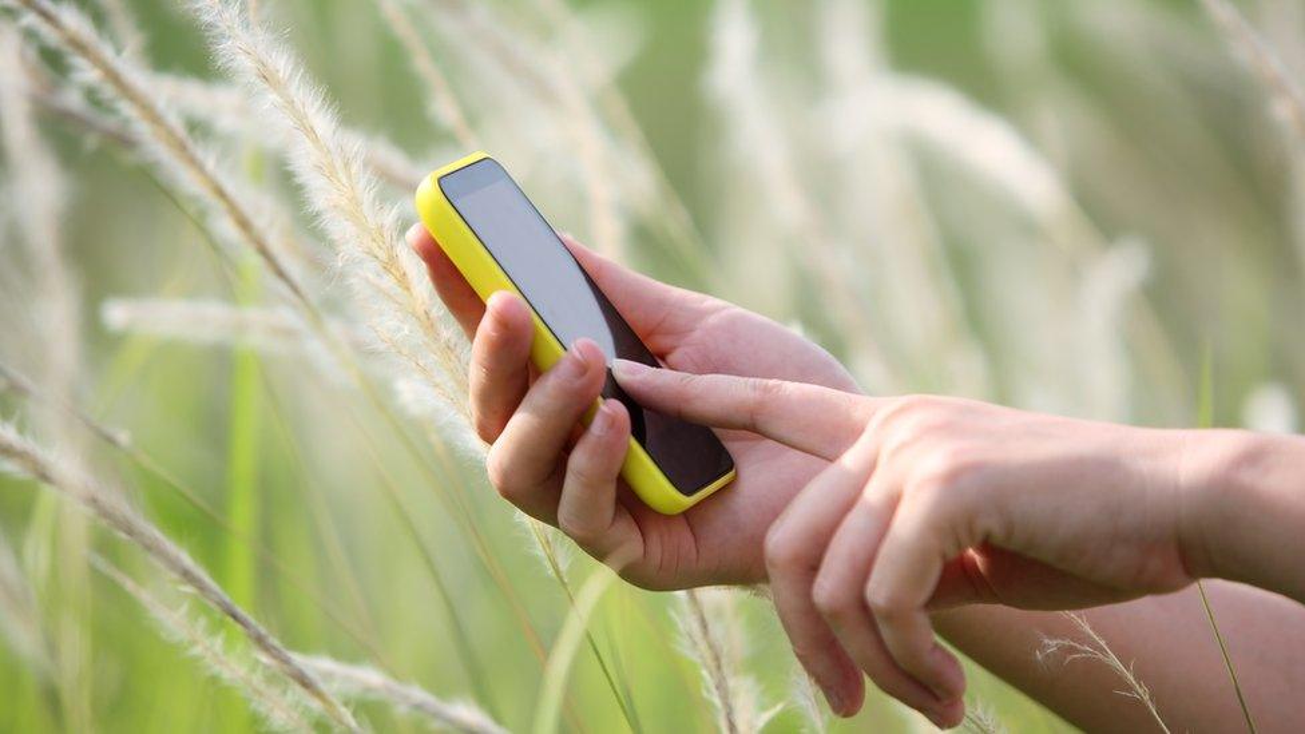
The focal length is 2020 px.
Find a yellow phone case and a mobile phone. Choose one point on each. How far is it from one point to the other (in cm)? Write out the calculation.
Yellow phone case: at (543, 336), depth ≈ 51.7 cm
Mobile phone: at (564, 318), depth ≈ 52.8 cm
Offset in the image plane ≈ 0.7 cm
Depth offset = 52.8 - 51.7 = 1.1 cm
Total distance = sqrt(offset in the image plane^2 + depth offset^2) = sqrt(0.7^2 + 1.1^2) = 1.3 cm
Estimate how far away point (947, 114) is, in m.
0.736
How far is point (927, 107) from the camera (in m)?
0.744
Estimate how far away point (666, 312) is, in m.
0.586
